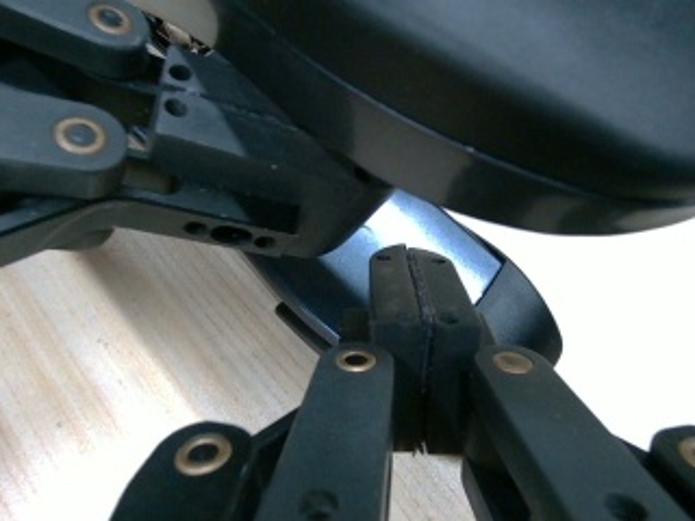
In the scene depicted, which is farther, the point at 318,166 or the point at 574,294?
the point at 574,294

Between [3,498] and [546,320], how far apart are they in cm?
13.6

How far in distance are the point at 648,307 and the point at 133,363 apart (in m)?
0.141

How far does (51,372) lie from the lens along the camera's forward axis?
0.406 ft

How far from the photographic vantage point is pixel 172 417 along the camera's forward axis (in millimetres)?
119

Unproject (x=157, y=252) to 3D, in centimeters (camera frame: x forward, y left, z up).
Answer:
(13.8, 5.5, 0.2)

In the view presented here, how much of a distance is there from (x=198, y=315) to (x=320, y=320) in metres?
0.036

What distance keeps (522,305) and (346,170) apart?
73 millimetres

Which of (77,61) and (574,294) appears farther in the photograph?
(574,294)

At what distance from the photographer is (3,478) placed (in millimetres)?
113

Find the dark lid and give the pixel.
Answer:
(559,98)

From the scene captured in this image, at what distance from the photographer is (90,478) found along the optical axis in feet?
0.371

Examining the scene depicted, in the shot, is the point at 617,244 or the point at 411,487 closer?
the point at 411,487

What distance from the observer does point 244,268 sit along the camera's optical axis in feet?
0.445

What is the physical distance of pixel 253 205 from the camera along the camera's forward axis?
61mm

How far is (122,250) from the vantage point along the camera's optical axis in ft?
0.453

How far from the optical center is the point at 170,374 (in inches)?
4.85

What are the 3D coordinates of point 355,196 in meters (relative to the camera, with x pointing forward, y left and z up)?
(0.063, -0.001, 0.009)
